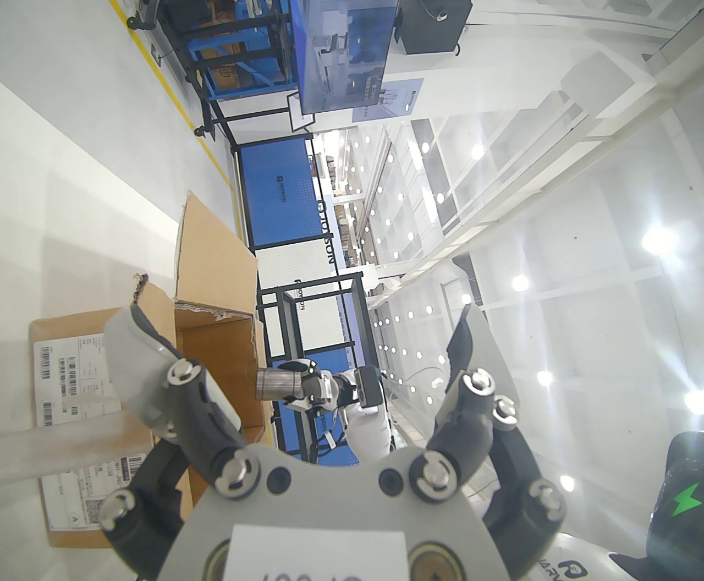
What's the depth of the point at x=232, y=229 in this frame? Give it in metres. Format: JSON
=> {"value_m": 3.10}
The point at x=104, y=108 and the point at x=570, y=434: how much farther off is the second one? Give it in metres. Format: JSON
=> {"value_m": 2.78}
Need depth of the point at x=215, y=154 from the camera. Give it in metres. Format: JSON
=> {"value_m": 2.88}
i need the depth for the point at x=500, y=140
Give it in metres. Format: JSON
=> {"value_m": 4.17}
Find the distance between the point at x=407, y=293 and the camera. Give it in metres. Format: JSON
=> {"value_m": 5.73}
